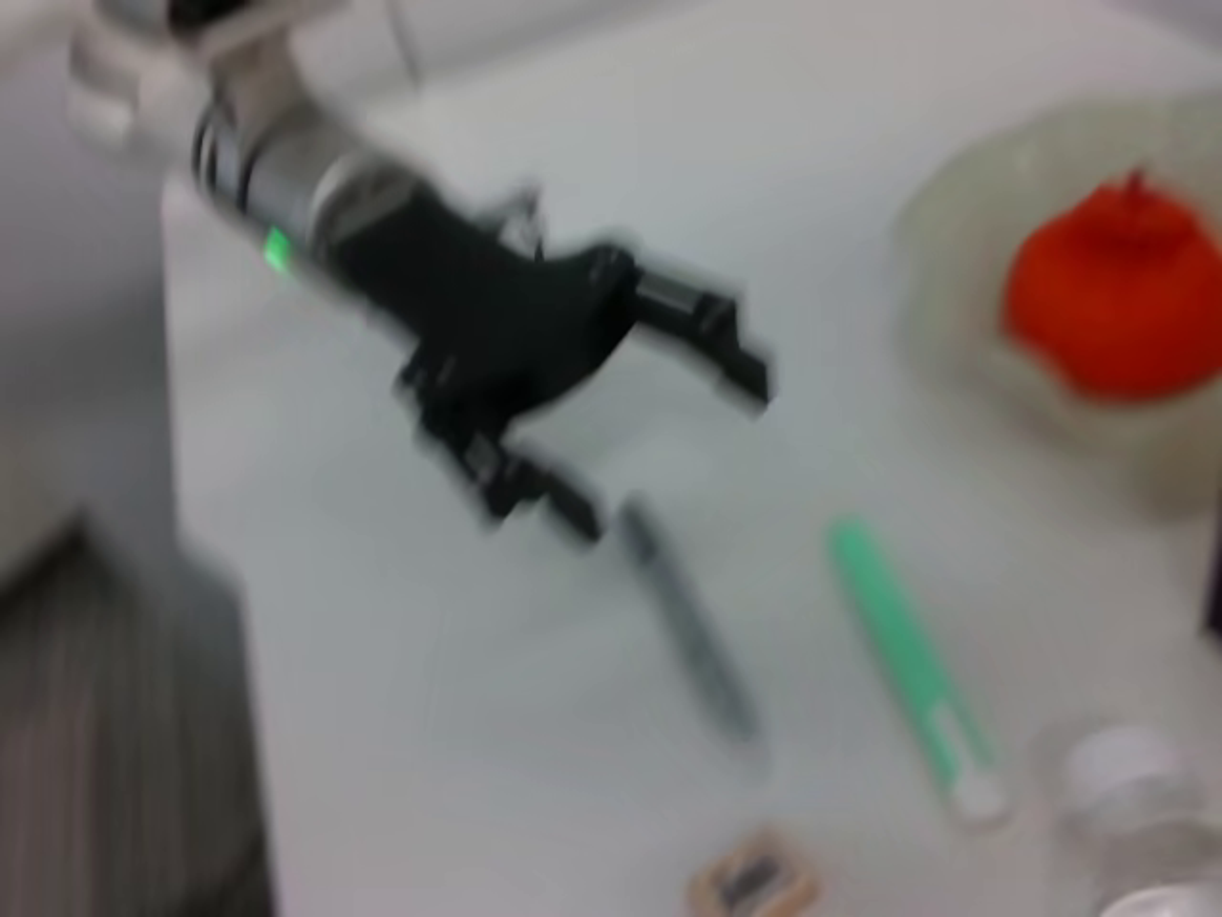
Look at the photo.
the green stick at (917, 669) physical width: 2 centimetres
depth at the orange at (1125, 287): 43 centimetres
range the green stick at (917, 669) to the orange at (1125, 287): 17 centimetres
